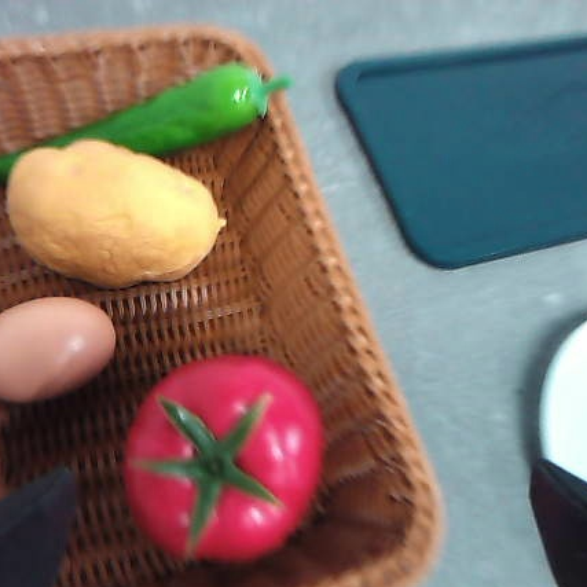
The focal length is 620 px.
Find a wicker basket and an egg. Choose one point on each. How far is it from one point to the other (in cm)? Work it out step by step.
Wicker basket: at (364, 342), depth ≈ 27.2 cm
Egg: at (41, 348), depth ≈ 26.2 cm
Gap in the image plane ≈ 13.6 cm
Depth gap = 27.2 − 26.2 = 1.0 cm
Distance = √(gap in the image plane² + depth gap²) = √(13.6² + 1.0²) = 13.6 cm
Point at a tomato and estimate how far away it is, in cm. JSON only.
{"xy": [223, 457], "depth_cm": 22.3}
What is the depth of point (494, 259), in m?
0.382
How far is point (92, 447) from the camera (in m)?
0.286
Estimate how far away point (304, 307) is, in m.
0.299
